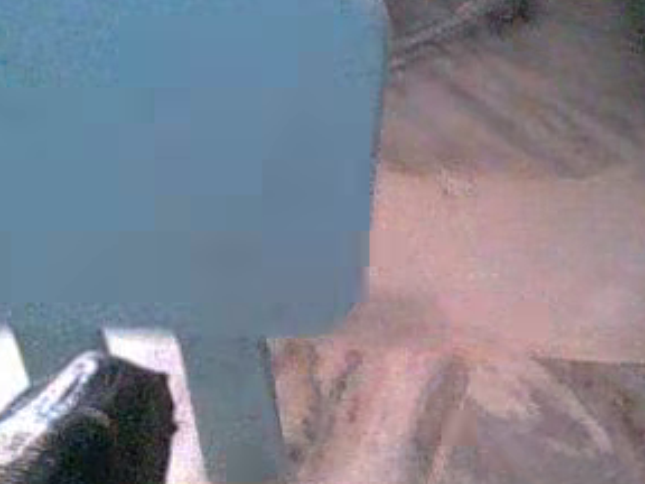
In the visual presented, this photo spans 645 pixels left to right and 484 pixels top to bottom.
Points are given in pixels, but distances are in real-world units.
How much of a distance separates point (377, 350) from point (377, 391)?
56 millimetres

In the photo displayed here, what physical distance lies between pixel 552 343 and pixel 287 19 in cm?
72.4

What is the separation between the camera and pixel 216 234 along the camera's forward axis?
0.435 m

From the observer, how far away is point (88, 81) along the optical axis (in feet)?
1.325

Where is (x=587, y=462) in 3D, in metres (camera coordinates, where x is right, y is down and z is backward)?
(0.272, 0.226, -0.900)

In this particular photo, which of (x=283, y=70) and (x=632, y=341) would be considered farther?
(x=632, y=341)

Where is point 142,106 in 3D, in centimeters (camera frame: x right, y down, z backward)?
(-7.6, -5.7, -40.5)

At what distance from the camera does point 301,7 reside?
1.216ft

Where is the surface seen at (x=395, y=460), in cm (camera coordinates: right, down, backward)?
(7.6, 22.7, -92.7)

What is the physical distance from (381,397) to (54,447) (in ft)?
3.035

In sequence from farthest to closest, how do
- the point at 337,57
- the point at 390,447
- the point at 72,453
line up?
the point at 390,447, the point at 337,57, the point at 72,453

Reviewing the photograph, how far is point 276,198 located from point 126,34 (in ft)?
0.301

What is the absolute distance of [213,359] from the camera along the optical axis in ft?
1.582

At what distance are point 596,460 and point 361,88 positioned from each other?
2.128ft

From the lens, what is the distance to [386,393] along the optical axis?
98.8 centimetres

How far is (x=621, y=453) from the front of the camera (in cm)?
90.2

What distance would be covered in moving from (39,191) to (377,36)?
0.577 ft

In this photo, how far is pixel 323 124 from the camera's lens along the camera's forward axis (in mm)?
394

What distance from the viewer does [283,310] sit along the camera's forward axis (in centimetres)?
45.2

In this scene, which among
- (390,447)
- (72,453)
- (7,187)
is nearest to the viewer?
(72,453)

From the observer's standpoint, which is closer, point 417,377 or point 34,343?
point 34,343

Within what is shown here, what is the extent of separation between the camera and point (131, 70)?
1.306ft

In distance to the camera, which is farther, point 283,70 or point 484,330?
point 484,330
